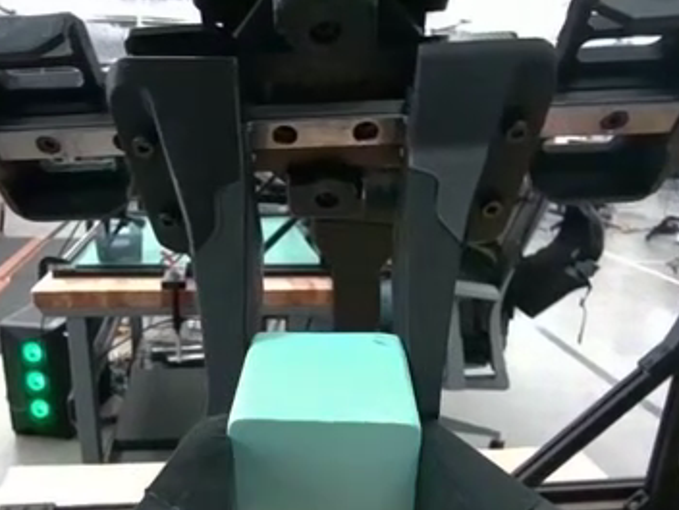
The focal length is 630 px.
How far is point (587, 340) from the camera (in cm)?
364.7
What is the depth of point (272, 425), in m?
0.10
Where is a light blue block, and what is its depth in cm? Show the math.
Pixel: (323, 422)
Endpoints: (234, 449), (419, 449)
Apparent span = 419 - 234 = 185 px
True span ≈ 2.8 cm
Depth = focal length * true span / apparent span = 630 * 2.8 / 185 = 9.5 cm
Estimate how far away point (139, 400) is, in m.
2.33
